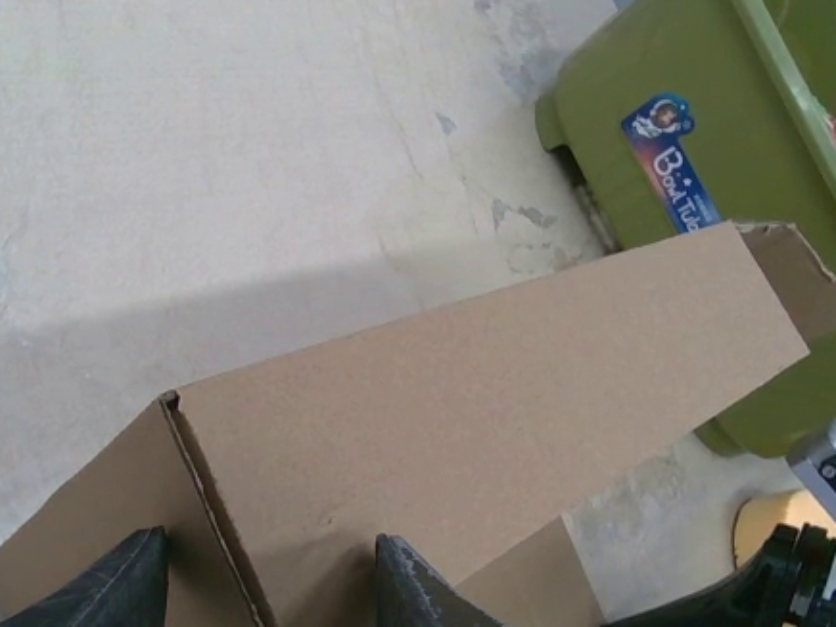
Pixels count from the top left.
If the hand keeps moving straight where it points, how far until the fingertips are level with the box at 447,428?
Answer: The box at 447,428: 3.2 cm.
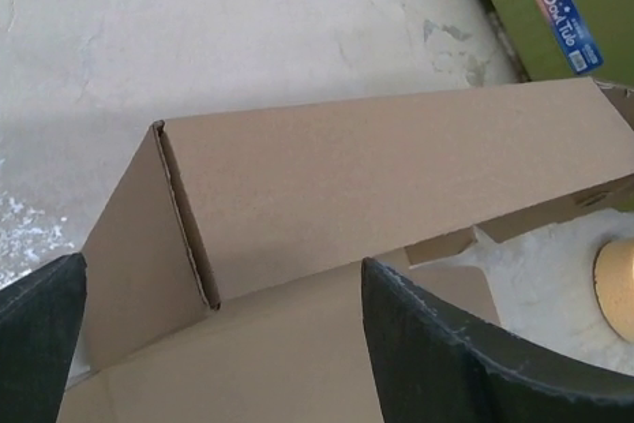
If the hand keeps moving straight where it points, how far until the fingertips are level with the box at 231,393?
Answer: The box at 231,393: 4.1 cm.
